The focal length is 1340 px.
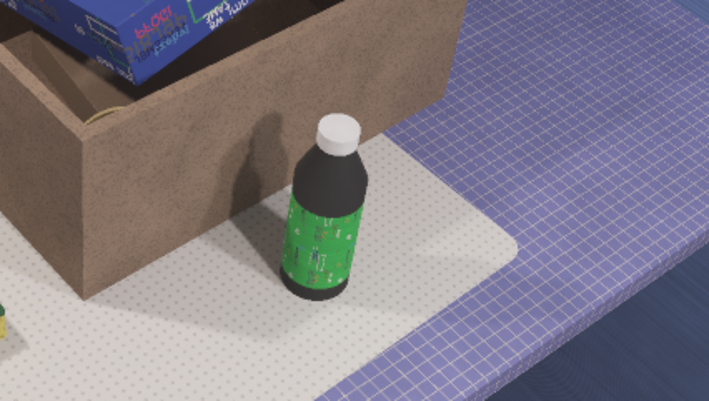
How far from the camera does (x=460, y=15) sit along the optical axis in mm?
1156

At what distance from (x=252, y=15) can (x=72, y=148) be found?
0.402m

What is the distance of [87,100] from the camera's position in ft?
3.635

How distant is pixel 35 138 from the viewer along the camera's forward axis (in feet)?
3.102

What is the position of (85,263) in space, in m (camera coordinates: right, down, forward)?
(-0.199, 0.047, 0.982)

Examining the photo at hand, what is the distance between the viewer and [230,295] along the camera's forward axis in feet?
3.397

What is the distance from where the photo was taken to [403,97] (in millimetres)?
1174

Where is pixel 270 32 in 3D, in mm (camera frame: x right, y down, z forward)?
(-79, -159, 1257)

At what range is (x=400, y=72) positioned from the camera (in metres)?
1.142

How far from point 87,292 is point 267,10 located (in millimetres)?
389

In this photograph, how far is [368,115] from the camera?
114.9cm

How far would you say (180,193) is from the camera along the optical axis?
1.015 m

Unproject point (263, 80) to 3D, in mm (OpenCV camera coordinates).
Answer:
(-68, -90, 1001)

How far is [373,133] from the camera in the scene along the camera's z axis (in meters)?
1.176
